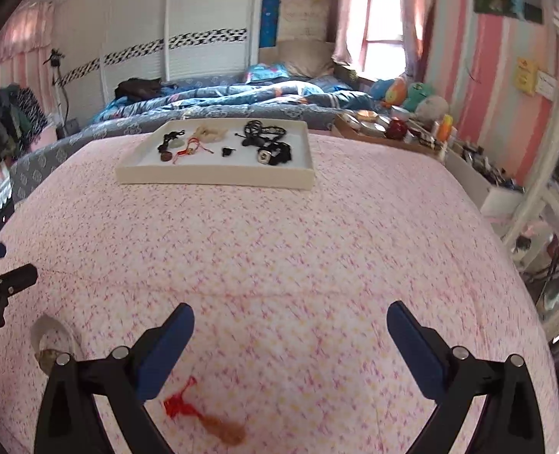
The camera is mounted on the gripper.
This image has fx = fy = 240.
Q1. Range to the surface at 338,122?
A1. Approximately 735 millimetres

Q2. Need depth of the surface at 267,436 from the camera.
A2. Approximately 116 millimetres

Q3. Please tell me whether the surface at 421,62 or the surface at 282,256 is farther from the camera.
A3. The surface at 421,62

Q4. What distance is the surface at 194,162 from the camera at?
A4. Approximately 393 millimetres

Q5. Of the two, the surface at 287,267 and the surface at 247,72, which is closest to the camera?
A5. The surface at 287,267

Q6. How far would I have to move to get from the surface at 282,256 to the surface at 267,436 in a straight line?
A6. Approximately 174 millimetres

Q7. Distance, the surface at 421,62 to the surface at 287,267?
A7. Approximately 1385 millimetres

